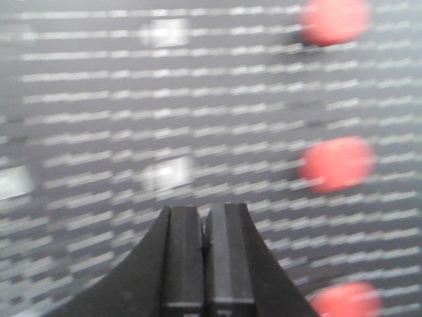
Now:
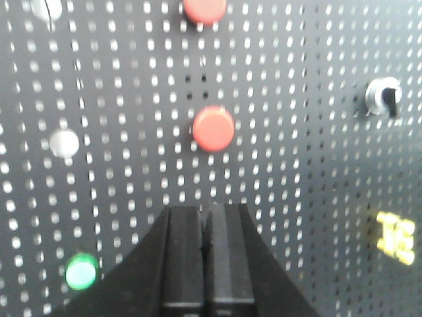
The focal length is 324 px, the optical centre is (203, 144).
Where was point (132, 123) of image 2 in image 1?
[234, 154]
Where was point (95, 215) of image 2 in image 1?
hidden
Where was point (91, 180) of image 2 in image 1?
hidden
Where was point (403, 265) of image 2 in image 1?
out of view
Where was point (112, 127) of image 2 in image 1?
[212, 158]
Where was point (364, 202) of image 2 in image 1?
out of view
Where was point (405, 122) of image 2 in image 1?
out of view
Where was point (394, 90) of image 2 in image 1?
out of view
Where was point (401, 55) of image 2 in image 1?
out of view
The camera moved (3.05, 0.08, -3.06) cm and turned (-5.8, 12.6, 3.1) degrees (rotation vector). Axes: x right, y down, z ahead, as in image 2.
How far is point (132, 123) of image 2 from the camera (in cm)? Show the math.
In image 1: (234, 154)
Lens distortion: small
Without the rotation = (234, 154) rotated by (5.8, -12.6, -3.1) degrees = (162, 121)
Disparity in x = 162 − 132 = 30 px
Pixels from centre = 162 − 203 = -41 px
Depth = (focal length × move right − pixels from centre × move ahead) / disparity = (324 × 3.05 − (-41) × (-3.06)) / 30 = (988.2 − 125.46) / 30 = 862.74 / 30 = 28.8 cm
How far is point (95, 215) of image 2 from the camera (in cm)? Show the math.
In image 1: hidden, so can't triangulate
Depth ≈ 28.8 cm
